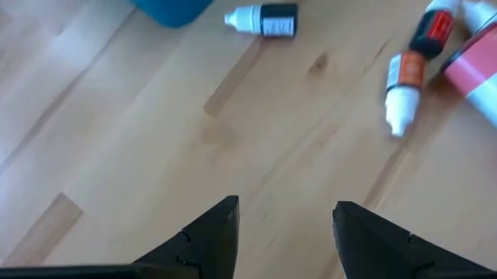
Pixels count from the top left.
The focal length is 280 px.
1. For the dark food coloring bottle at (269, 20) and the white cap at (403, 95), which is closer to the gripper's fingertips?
The white cap
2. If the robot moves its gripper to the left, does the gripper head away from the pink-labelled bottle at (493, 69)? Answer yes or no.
Yes
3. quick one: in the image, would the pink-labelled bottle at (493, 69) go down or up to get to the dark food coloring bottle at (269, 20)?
Up
